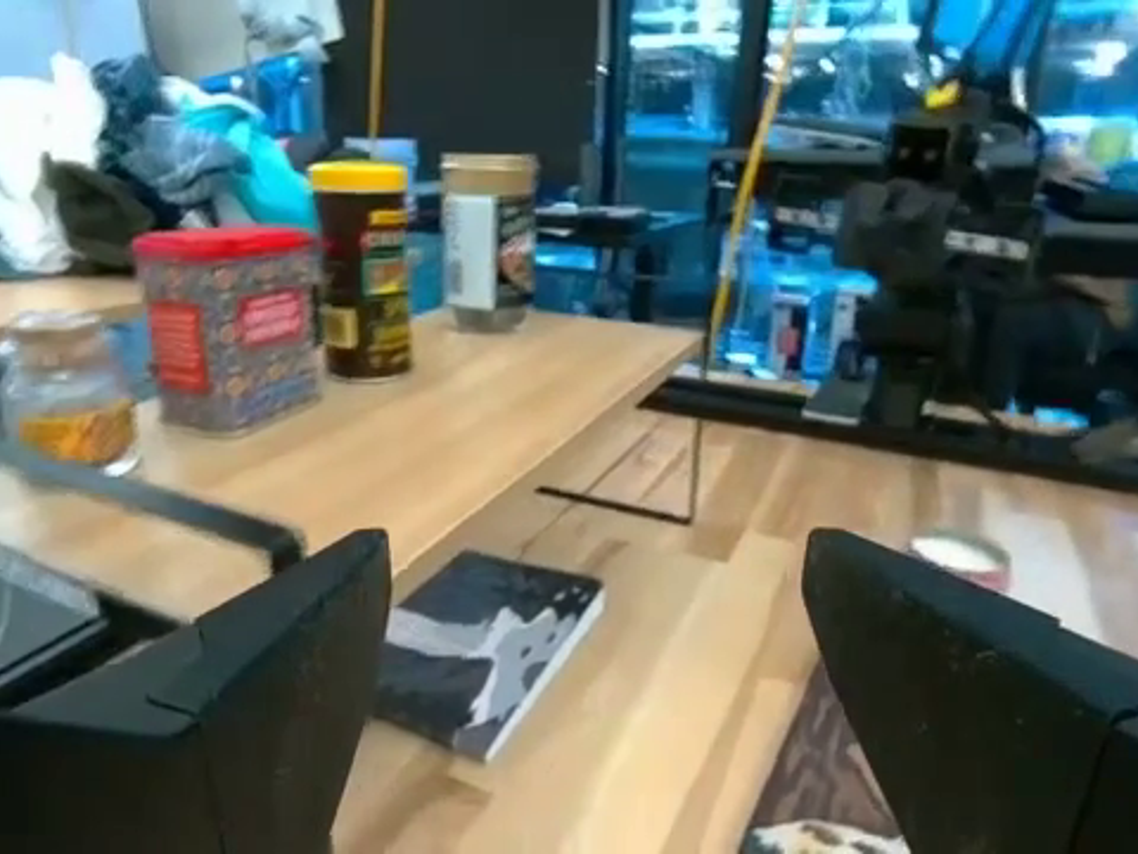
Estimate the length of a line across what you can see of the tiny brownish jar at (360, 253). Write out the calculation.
Physical size ≈ 10.6 cm
Opposite edges: (358, 161), (365, 379)
Size in the image = √((365 - 358)² + (379 - 161)²) = 218 px
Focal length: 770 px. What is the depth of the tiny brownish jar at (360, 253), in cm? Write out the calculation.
Depth = focal length · physical size / size in the image = 770 · 10.6 / 218 = 37.4 cm
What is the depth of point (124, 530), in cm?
24.9
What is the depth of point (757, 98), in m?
1.166
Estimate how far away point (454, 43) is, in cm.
304.5
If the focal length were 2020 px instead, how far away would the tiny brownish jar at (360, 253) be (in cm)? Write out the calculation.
Depth = focal length · physical size / size in the image = 2020 · 10.6 / 218 = 98.2 cm
